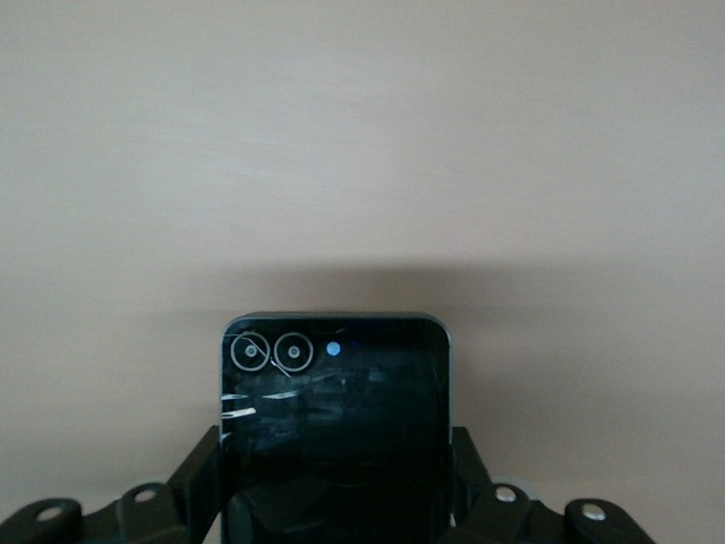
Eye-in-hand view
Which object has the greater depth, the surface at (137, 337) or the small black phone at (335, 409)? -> The surface at (137, 337)
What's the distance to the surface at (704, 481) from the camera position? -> About 214 millimetres
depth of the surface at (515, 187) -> About 192 millimetres
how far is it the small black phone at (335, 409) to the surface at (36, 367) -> About 155 millimetres
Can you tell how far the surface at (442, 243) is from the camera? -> About 195 millimetres
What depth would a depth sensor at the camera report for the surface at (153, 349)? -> About 198 millimetres
